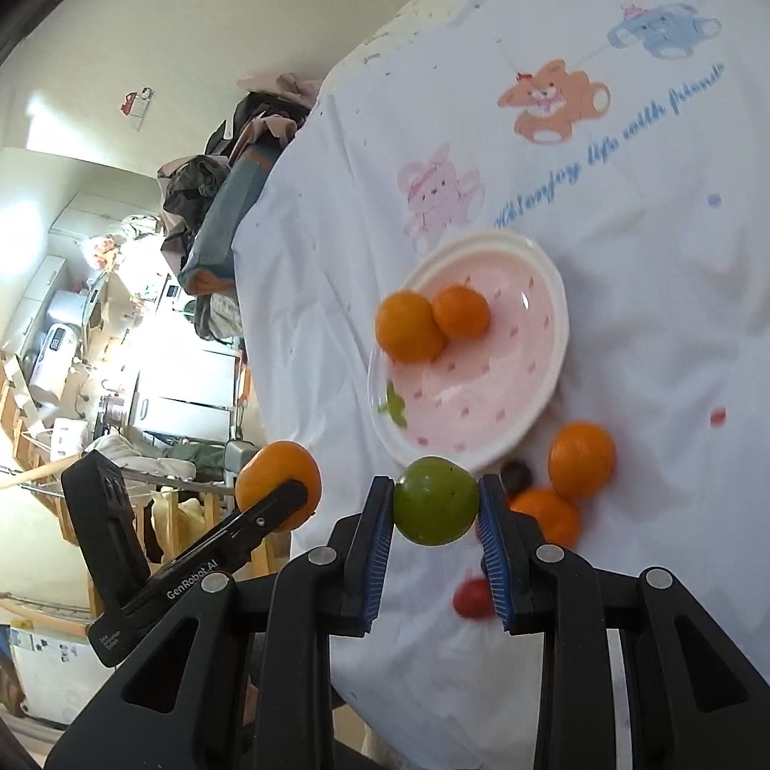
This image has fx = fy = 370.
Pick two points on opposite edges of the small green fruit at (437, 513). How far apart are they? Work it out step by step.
Real span ≈ 3.1 cm
Edge pixels: (437, 456), (437, 546)
Apparent span = 546 - 456 = 90 px
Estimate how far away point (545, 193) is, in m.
0.255
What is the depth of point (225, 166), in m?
0.696
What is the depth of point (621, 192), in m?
0.204
